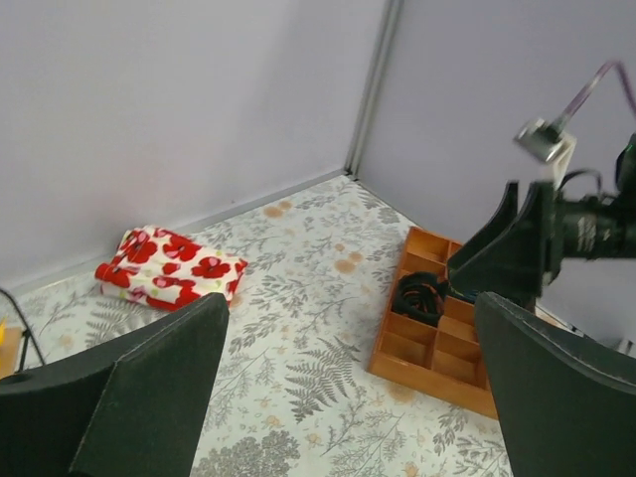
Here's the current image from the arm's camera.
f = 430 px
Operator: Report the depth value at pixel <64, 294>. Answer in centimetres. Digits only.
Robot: 66.6
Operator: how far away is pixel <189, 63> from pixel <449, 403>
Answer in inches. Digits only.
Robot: 25.4
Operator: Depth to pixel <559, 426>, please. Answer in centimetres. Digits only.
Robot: 8.4
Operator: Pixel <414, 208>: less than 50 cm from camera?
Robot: no
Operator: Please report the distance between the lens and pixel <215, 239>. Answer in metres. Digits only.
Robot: 0.816
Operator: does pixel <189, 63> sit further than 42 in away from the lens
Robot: no
